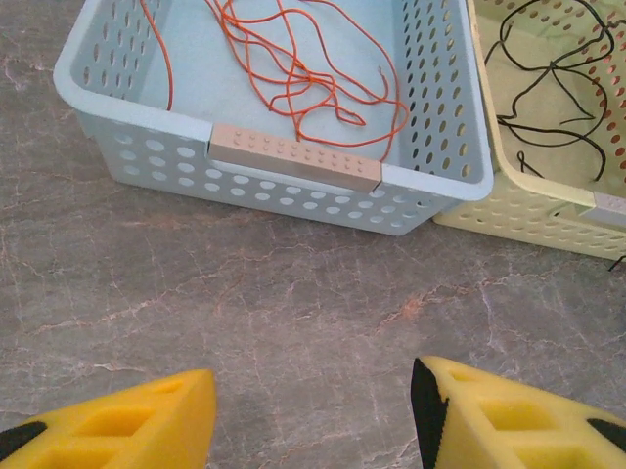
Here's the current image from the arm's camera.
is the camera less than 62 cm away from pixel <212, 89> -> Yes
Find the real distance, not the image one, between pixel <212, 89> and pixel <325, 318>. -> approx 0.177 m
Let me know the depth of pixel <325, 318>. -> Maybe 0.234 m.
